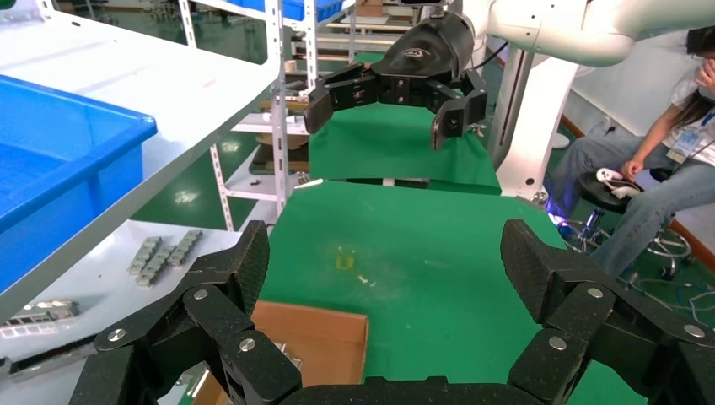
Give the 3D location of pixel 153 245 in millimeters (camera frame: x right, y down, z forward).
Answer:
(-467, 87, 830)

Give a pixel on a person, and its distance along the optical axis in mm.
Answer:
(666, 143), 1730 mm

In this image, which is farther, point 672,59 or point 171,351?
point 672,59

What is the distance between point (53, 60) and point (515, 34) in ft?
2.410

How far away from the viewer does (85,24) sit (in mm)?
744

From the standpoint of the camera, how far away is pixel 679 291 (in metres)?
1.888

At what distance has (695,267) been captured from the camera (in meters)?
2.058

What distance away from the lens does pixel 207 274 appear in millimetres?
117

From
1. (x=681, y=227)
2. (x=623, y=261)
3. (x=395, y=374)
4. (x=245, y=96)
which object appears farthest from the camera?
(x=681, y=227)

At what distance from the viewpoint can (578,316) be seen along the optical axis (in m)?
0.095

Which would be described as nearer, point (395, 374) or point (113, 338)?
point (113, 338)

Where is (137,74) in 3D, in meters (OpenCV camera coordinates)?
(-0.373, -0.224, 0.615)

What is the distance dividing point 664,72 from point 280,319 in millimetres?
3005

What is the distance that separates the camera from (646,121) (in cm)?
252.1

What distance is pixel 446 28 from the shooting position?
0.369 metres

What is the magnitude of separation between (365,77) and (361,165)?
1145mm

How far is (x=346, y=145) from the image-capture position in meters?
1.437

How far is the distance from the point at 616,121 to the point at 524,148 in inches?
60.20
